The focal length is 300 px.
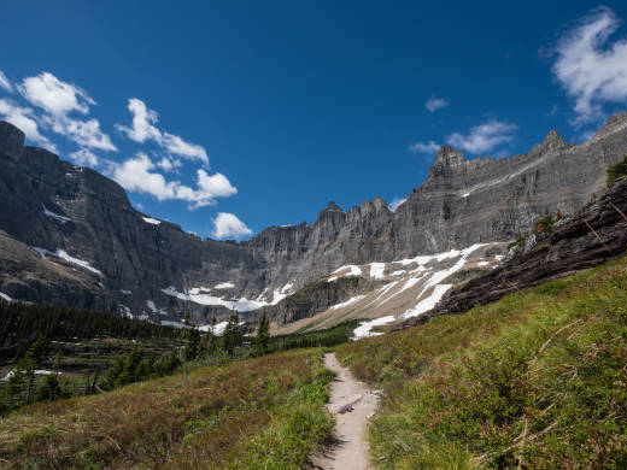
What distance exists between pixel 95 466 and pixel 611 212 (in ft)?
94.3

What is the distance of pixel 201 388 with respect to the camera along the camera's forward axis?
530 inches

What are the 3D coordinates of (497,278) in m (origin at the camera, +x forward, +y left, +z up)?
(30.00, -18.31, -4.43)

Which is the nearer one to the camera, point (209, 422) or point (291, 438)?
point (291, 438)

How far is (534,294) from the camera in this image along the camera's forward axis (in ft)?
48.1

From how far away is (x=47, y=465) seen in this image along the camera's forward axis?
773cm

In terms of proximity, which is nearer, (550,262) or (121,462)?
(121,462)

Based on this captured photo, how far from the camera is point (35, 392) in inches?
1734

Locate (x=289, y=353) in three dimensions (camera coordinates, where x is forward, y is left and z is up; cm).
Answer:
(2520, 204, -1013)

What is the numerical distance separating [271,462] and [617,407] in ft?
17.2

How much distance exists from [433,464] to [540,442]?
158 cm

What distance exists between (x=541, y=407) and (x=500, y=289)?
1015 inches

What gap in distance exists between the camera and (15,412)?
12.2 metres

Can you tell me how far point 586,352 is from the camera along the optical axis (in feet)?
12.6

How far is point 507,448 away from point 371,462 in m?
3.57

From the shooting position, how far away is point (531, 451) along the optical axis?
313cm

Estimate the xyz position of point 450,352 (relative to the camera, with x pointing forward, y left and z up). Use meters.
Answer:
(9.82, -4.47, -3.87)

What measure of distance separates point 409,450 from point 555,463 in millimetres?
2770

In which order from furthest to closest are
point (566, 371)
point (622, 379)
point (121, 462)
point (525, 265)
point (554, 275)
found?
point (525, 265), point (554, 275), point (121, 462), point (566, 371), point (622, 379)

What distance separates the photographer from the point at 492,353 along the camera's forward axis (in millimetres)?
5399

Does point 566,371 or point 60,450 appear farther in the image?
point 60,450

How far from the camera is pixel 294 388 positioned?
13.0m

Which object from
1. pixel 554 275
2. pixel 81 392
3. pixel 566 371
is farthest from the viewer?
pixel 81 392
